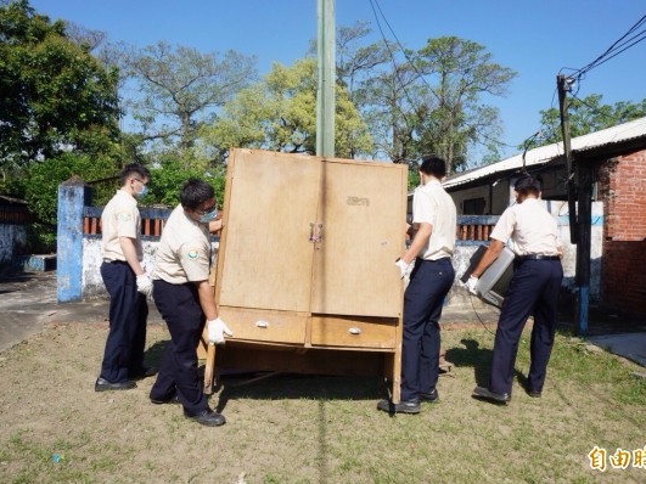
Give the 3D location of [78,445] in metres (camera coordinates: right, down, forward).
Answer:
(-1.54, 1.29, 3.30)

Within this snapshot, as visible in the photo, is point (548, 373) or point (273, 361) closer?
point (273, 361)

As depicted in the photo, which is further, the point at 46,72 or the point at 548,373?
the point at 46,72

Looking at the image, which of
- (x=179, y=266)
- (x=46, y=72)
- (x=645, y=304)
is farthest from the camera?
(x=46, y=72)

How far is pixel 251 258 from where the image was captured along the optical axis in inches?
146

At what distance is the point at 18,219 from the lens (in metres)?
14.4

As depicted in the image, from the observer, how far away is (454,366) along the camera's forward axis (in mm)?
5305

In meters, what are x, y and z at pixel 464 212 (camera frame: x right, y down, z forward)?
(5.00, -1.06, 18.29)

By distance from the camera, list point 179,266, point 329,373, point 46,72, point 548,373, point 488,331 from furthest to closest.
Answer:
point 46,72, point 488,331, point 548,373, point 329,373, point 179,266

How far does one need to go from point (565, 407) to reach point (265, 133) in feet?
78.8

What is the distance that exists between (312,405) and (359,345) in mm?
723

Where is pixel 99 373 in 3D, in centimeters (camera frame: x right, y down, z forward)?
(-206, 121, 480)

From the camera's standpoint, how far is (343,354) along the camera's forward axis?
4263 mm

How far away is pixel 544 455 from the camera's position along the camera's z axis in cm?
327

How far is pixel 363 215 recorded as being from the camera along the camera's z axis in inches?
150

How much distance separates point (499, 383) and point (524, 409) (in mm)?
267

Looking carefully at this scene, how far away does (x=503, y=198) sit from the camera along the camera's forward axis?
559 inches

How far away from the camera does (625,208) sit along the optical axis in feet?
32.9

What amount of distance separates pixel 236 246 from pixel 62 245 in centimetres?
560

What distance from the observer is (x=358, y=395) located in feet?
14.1

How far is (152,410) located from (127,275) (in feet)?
3.71

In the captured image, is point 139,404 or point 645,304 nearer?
point 139,404

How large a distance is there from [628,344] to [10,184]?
66.4 feet
